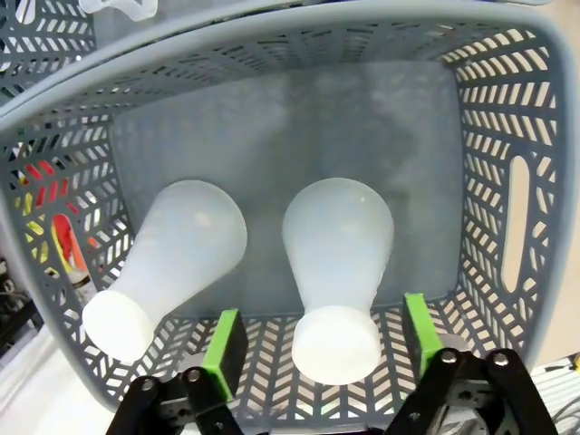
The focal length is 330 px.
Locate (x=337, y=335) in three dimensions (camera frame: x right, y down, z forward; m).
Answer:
(0.018, 0.045, 0.126)

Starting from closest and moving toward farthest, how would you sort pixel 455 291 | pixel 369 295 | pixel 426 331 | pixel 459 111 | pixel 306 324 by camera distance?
1. pixel 426 331
2. pixel 306 324
3. pixel 369 295
4. pixel 459 111
5. pixel 455 291

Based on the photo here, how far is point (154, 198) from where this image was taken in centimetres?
26.2

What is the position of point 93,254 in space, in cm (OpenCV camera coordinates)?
(-15.5, 2.4, 22.3)

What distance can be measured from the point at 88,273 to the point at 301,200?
0.172 meters

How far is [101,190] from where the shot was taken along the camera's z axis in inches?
9.34

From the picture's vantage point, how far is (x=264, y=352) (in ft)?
0.828

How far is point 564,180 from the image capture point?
0.110 metres

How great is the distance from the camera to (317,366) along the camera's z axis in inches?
5.14

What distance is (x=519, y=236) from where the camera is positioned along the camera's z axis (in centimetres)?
24.8

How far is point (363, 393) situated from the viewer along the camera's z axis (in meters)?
0.198

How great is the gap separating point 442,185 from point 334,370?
0.169 metres

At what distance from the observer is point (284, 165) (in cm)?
24.1

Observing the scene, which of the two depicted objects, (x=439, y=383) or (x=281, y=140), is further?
(x=281, y=140)

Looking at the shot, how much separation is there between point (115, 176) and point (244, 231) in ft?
0.409

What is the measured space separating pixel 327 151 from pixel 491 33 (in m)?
0.144

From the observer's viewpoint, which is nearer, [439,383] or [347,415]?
[439,383]

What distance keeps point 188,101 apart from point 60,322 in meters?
0.186

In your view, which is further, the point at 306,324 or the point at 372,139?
the point at 372,139

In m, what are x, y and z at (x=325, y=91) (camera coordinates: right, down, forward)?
(0.023, -0.092, 0.218)

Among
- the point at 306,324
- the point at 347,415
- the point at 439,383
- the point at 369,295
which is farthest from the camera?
the point at 347,415

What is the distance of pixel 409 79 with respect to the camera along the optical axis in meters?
0.208

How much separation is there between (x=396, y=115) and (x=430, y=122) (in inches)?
1.05
